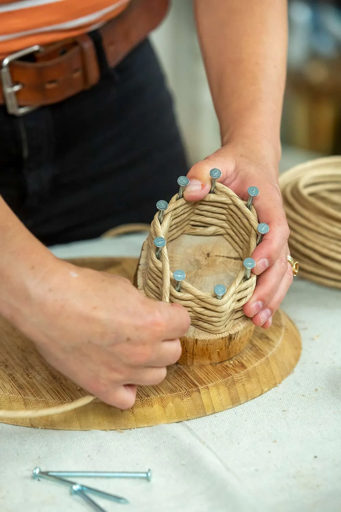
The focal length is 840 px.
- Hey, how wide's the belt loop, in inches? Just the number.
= 0.5
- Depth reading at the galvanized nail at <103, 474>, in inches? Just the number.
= 21.2
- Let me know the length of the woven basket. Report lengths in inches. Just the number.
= 4.1
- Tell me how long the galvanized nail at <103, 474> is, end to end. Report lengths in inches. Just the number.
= 2.7
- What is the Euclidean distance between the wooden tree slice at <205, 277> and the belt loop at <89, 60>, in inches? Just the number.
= 9.3
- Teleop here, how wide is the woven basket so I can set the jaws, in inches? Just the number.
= 2.9
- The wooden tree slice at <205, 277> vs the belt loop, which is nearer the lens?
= wooden tree slice
